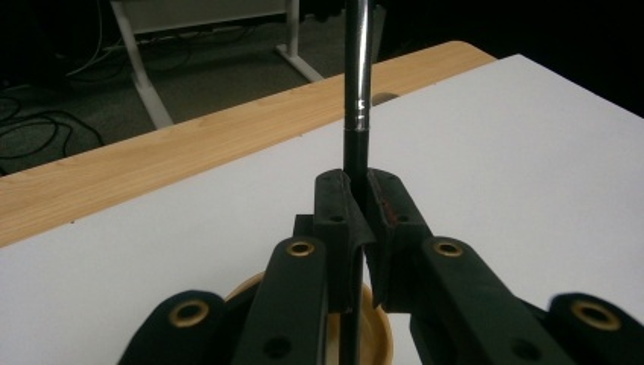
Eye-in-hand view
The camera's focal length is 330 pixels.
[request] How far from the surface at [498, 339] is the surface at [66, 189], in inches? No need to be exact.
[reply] around 14 in
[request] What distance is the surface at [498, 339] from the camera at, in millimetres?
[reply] around 49 mm
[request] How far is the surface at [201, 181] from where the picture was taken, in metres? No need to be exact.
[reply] around 0.28 m
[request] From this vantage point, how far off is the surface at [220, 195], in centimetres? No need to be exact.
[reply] around 28 cm
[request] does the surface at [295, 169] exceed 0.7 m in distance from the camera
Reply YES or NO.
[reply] NO
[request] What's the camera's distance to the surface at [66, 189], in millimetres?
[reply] around 290 mm
